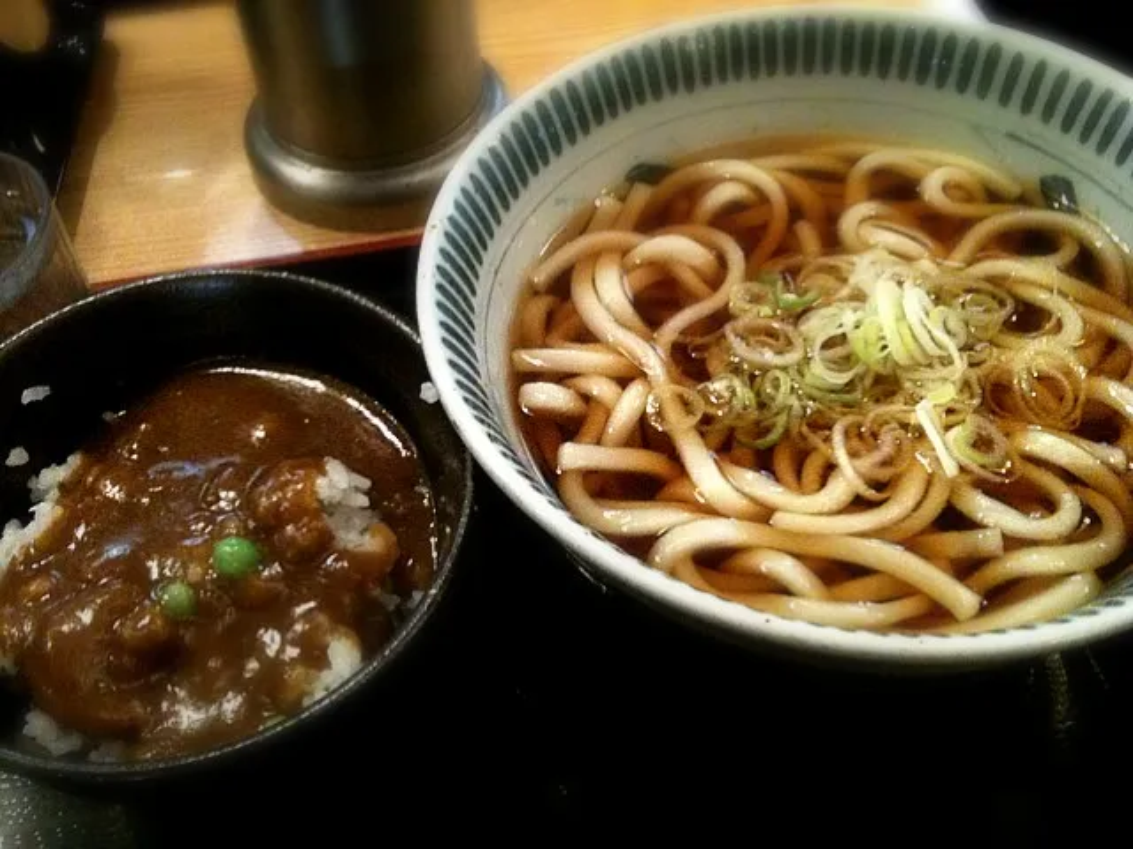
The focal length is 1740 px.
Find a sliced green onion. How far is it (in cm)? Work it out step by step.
Location: (976, 455)
Opposite edges: (956, 425), (1008, 474)
Size in the image = √((1008 - 956)² + (474 - 425)²) = 71 px
Physical size ≈ 1.8 cm
Depth = focal length · physical size / size in the image = 1740 · 1.8 / 71 = 44.1 cm
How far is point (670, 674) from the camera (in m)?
0.43
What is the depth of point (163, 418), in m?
0.45
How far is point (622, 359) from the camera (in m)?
0.46
